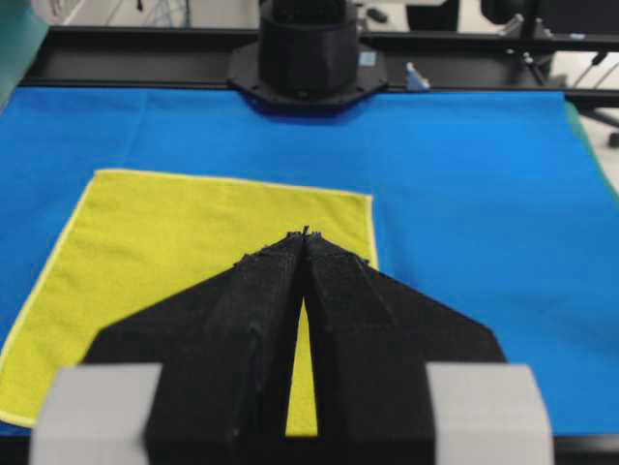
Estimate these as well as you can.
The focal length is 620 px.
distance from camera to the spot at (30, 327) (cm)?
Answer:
42.8
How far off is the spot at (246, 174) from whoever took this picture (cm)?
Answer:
58.5
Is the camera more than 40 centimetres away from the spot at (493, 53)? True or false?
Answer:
true
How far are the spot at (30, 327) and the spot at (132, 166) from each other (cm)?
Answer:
21.2
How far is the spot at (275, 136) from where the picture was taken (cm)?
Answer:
63.2
